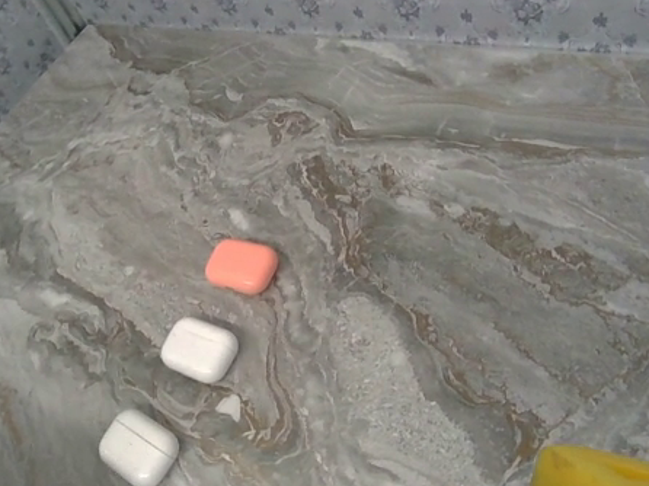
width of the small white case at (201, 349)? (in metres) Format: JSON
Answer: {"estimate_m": 0.056}
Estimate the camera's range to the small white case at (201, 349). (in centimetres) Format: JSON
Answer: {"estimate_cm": 43.5}
